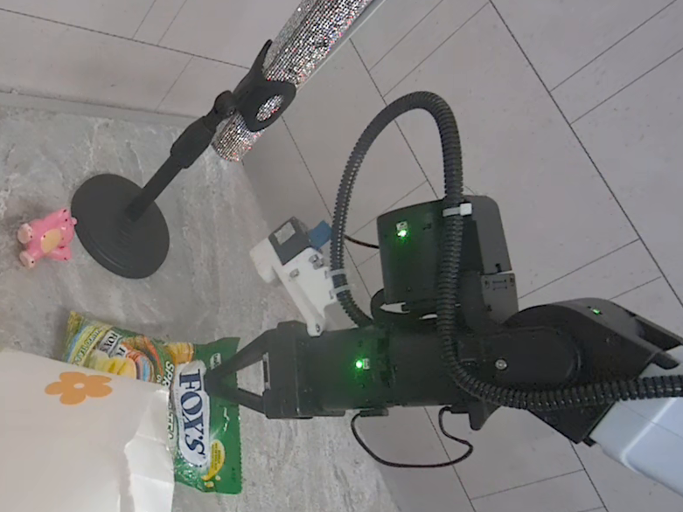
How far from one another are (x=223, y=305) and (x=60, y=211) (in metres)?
0.223

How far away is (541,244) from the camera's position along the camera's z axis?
73.1cm

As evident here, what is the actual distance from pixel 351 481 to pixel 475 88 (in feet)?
1.396

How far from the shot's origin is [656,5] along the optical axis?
693 mm

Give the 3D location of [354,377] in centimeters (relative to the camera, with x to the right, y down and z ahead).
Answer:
(0.6, 8.4, 45.2)

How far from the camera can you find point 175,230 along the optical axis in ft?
2.170

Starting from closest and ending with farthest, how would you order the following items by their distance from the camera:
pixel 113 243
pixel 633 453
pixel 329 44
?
1. pixel 633 453
2. pixel 329 44
3. pixel 113 243

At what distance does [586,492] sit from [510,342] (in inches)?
15.01

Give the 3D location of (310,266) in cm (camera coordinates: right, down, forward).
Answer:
(-2.9, 0.9, 51.1)

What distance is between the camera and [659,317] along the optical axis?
68.5cm

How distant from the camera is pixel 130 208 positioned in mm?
587

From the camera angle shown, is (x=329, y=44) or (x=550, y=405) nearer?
(x=550, y=405)

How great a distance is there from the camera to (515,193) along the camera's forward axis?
2.441 feet

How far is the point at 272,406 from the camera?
45.1cm

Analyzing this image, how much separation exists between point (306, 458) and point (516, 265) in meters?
0.296

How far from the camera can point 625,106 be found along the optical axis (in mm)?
701

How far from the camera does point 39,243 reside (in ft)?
1.555

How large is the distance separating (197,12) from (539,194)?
0.402 meters

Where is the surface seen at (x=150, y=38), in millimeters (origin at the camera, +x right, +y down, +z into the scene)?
(-213, -229, 661)

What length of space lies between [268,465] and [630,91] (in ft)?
1.530

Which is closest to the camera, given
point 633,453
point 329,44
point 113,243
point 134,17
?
point 633,453
